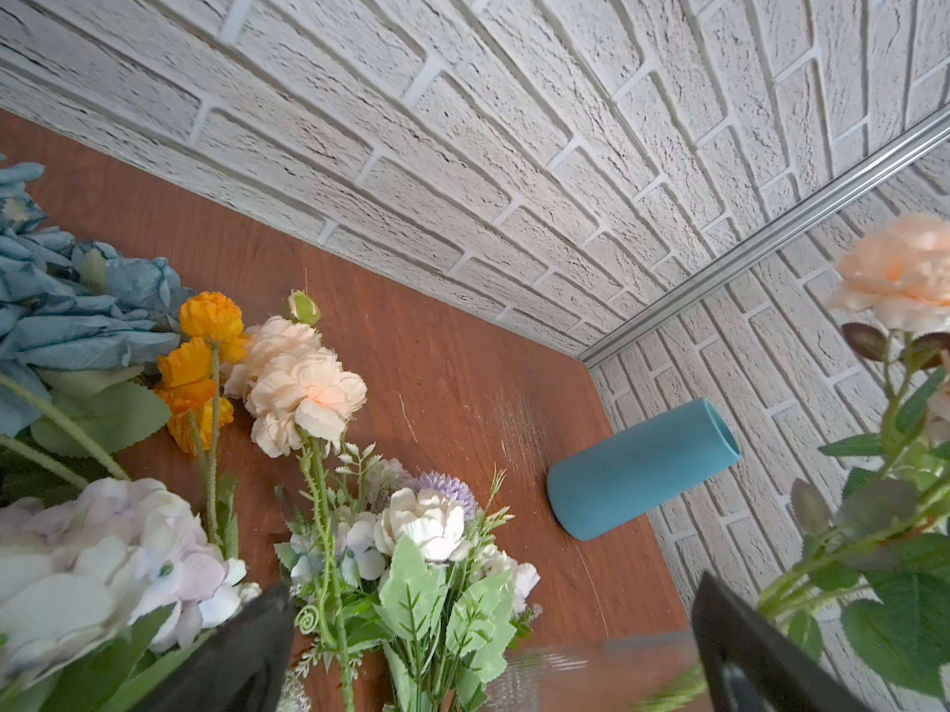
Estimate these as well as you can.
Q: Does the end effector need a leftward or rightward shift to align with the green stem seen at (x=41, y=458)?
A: Relative to my fingers, the green stem seen at (x=41, y=458) is on my left.
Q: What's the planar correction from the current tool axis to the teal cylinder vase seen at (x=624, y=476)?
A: The alignment correction needed for the teal cylinder vase seen at (x=624, y=476) in gripper coordinates is 150 mm to the right and 222 mm down.
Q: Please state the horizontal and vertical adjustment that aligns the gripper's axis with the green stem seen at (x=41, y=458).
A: In the gripper frame, pointing the fingers straight at the green stem seen at (x=41, y=458) calls for a shift of 191 mm to the left and 22 mm down.
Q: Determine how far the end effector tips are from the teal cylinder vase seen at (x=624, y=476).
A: The Euclidean distance from the gripper fingertips to the teal cylinder vase seen at (x=624, y=476) is 400 mm.
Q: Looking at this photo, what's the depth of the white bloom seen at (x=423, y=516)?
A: The distance between the lens and the white bloom seen at (x=423, y=516) is 246 mm.
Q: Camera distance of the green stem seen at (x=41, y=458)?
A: The green stem seen at (x=41, y=458) has a depth from the camera of 172 mm.
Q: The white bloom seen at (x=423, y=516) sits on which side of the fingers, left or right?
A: The white bloom seen at (x=423, y=516) lies to the gripper's left.
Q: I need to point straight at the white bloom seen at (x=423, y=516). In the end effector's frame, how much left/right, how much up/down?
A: The sideways and vertical offset from the gripper's axis to the white bloom seen at (x=423, y=516) is 41 mm to the left and 98 mm down.
